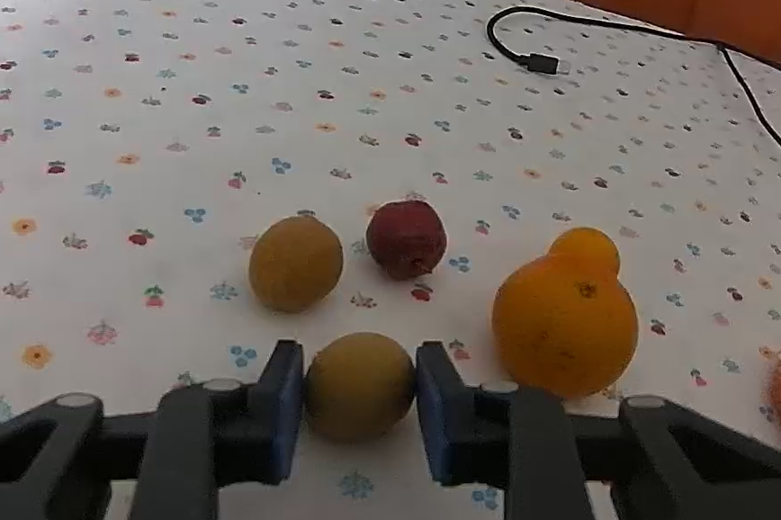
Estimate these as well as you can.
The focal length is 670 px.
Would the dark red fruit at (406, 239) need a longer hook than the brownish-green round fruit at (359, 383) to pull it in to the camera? yes
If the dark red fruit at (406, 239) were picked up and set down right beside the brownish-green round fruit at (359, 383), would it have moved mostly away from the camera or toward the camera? toward the camera
